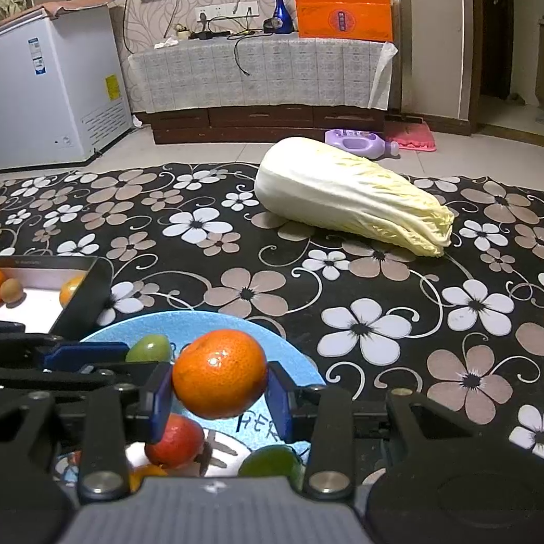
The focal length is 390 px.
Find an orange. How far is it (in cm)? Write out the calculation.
Position in the image: (220, 370)
Edges: (183, 404), (258, 344)
Apparent size = √((258 − 183)² + (404 − 344)²) = 96 px
Real size ≈ 3.3 cm
Depth = focal length × real size ÷ apparent size = 390 × 3.3 ÷ 96 = 13.4 cm
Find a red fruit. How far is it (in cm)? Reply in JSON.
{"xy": [183, 439], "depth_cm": 20.1}
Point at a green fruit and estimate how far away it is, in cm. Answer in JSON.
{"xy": [154, 347], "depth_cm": 22.9}
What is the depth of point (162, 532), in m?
0.046
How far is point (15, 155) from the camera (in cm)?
198.6
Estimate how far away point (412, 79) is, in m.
1.645
